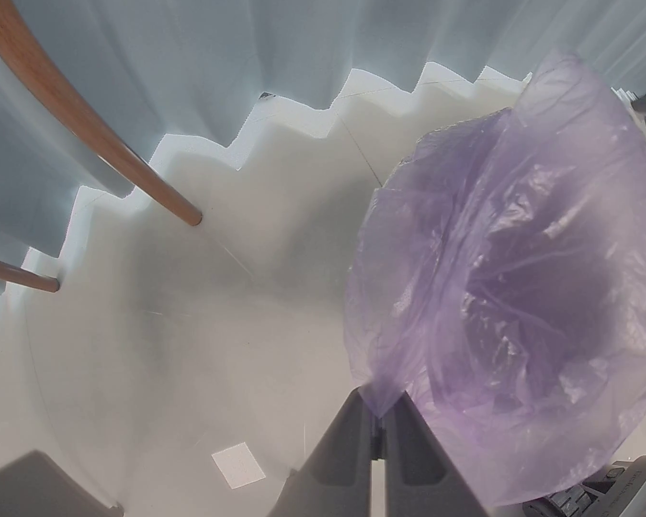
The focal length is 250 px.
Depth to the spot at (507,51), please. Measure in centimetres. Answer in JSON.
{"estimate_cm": 41.8}
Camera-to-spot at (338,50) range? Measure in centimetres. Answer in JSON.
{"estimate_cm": 32.5}
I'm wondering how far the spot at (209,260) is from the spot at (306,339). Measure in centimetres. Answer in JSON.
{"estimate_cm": 19.9}
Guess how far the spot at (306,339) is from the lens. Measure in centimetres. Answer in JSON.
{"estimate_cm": 35.4}
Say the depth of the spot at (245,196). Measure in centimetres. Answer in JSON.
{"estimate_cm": 42.3}
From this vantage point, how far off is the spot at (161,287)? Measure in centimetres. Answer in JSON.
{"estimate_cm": 38.6}
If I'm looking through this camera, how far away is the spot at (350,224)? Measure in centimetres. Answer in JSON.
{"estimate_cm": 40.2}
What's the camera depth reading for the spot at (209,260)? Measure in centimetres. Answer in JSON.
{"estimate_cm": 39.5}
